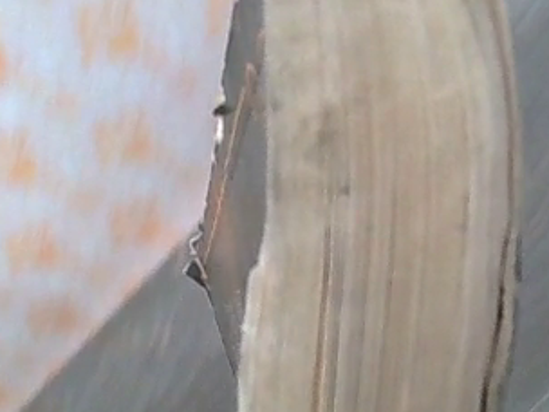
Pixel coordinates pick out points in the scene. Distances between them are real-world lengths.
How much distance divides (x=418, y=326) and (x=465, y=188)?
0.034 feet

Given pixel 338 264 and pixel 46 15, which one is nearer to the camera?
pixel 338 264

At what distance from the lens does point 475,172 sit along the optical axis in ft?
0.165

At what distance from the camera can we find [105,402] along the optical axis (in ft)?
2.117

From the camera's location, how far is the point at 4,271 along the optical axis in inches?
26.10

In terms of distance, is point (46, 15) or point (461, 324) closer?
point (461, 324)

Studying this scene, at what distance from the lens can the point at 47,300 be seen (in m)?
0.695

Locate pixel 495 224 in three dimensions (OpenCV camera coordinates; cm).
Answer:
(1.6, 0.1, 5.0)

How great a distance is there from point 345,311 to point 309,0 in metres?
0.022

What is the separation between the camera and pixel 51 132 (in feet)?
1.911

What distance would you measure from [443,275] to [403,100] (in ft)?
0.042

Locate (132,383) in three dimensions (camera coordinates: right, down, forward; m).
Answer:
(-0.125, 0.158, 0.625)

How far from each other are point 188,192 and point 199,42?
0.143 metres

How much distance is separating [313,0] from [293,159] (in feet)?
0.038

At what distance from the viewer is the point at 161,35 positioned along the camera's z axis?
55.0 cm

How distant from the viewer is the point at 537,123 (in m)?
0.420

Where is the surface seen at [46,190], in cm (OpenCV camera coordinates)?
(-19.1, -1.1, 61.6)

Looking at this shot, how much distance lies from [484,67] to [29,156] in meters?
0.581

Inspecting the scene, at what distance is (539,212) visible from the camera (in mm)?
392

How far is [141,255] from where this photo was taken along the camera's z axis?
683mm

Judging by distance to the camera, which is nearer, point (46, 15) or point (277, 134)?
point (277, 134)
